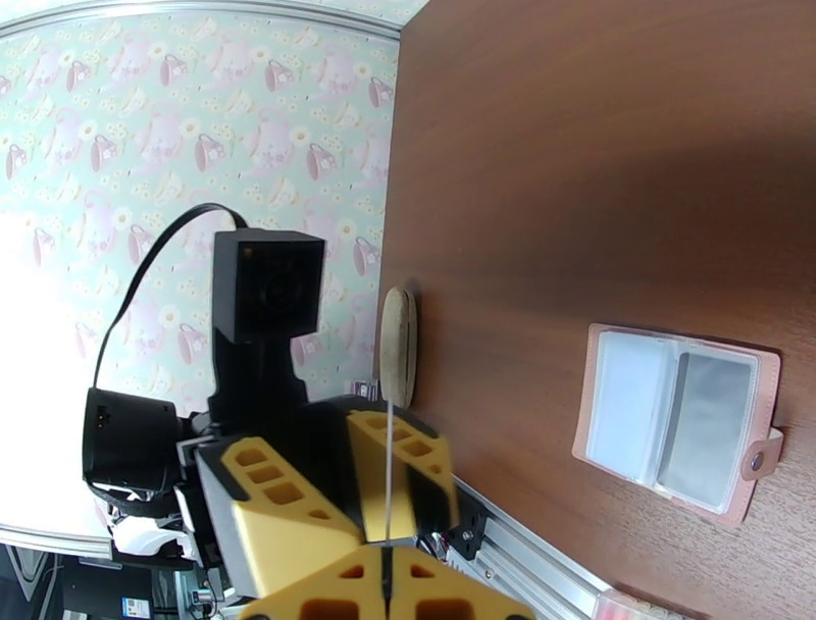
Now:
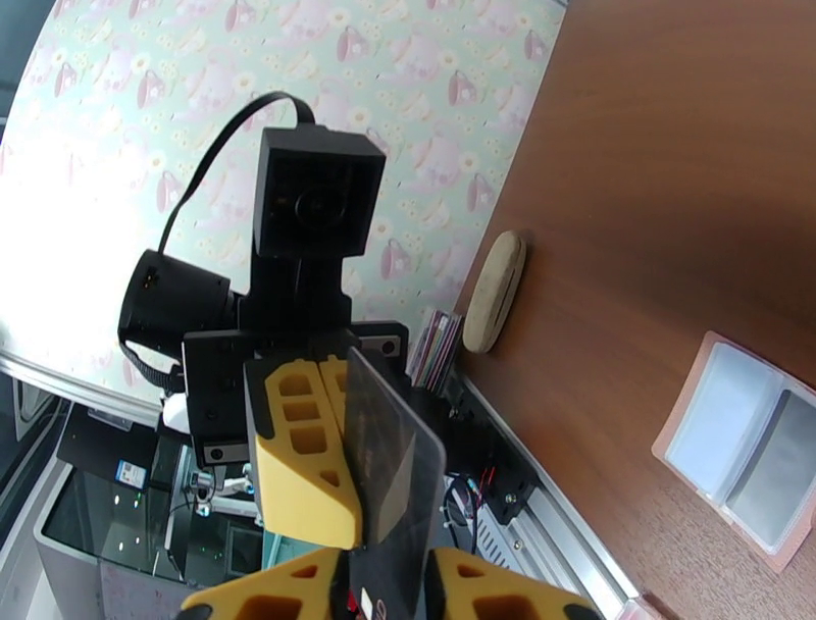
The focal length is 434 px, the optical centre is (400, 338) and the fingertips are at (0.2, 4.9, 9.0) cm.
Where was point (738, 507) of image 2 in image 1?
[672, 480]
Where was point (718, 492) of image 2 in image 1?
[646, 473]
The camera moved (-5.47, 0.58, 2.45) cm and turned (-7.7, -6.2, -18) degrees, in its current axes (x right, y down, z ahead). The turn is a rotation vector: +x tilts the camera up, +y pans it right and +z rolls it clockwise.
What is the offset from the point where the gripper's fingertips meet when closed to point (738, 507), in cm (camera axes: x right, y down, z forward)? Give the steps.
In image 1: (672, 480)
Lens distortion: too large to triangulate
Depth ≈ 18.9 cm
Right of the camera ≈ 21.9 cm
Down from the camera ≈ 10.8 cm
From the fingertips = (right, down, depth) − fingertips = (21.9, 10.8, 18.9) − (0.2, 4.9, 9.0) = (21.7, 5.9, 9.9) cm
Between the fingers? no
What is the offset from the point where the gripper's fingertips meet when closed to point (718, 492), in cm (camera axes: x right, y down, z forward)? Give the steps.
In image 1: (646, 473)
Lens distortion: too large to triangulate
Depth ≈ 20.9 cm
Right of the camera ≈ 21.3 cm
Down from the camera ≈ 10.2 cm
From the fingertips = (right, down, depth) − fingertips = (21.3, 10.2, 20.9) − (0.2, 4.9, 9.0) = (21.1, 5.3, 11.9) cm
Between the fingers? no
